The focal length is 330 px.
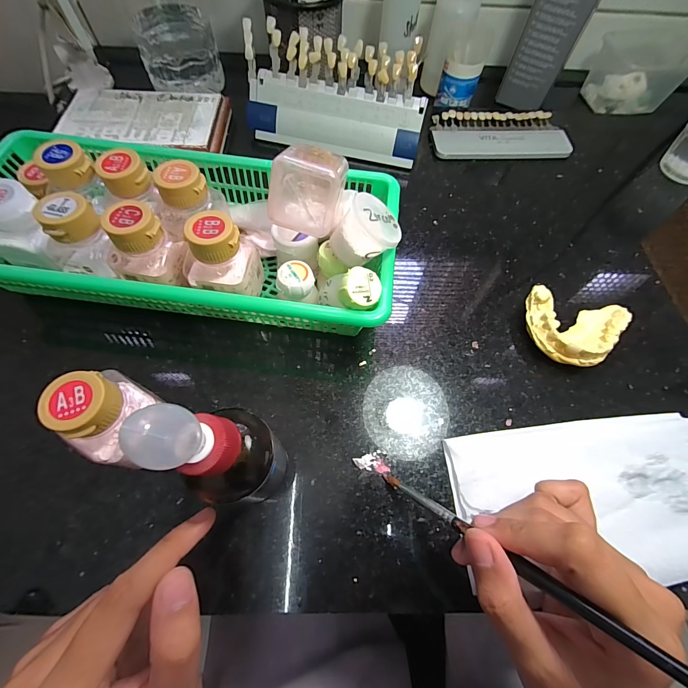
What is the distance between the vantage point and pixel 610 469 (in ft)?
0.721

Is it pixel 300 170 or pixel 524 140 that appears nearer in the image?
pixel 300 170

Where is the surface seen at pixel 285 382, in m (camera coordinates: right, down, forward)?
(-0.042, 0.028, 0.238)

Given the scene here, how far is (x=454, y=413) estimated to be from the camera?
23.3cm

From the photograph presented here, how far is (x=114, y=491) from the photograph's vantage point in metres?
0.203

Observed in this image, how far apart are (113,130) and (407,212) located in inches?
11.34

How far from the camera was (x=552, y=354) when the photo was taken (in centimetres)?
24.2

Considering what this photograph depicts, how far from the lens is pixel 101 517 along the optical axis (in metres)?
0.197

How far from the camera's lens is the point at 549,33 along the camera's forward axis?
350 millimetres

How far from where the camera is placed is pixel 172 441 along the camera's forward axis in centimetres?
9.5

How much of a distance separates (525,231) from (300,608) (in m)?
0.341

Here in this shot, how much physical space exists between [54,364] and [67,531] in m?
0.115

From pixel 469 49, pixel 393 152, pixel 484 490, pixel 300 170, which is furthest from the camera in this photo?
pixel 469 49

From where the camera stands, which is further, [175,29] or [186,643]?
[175,29]

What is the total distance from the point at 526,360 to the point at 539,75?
356 mm

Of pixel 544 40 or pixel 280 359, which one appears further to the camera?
pixel 544 40

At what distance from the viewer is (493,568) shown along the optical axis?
0.471 feet

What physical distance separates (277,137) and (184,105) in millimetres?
95

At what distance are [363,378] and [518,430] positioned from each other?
0.112 meters

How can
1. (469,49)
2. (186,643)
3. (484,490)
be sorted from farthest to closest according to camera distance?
(469,49), (484,490), (186,643)

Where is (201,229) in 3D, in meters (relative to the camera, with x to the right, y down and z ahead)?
(-0.085, -0.068, 0.198)

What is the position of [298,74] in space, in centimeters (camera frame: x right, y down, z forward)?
(-4.4, -25.9, 31.9)

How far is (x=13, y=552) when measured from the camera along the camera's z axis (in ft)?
0.618
